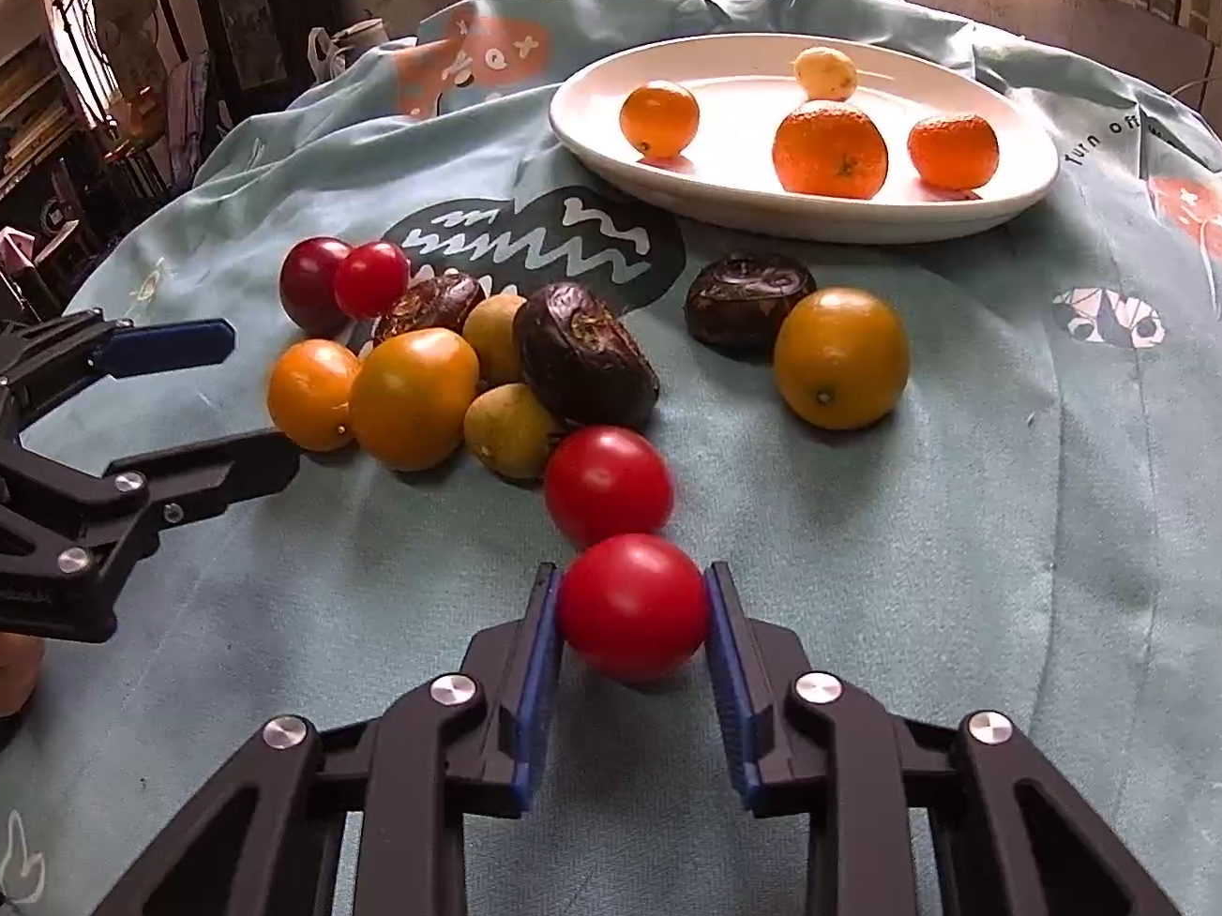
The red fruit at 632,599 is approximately 2.9 cm in width.
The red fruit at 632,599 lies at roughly 10.3 cm from the camera.
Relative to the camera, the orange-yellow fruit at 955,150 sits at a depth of 19.7 cm.
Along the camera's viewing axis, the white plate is 31.2 cm out.
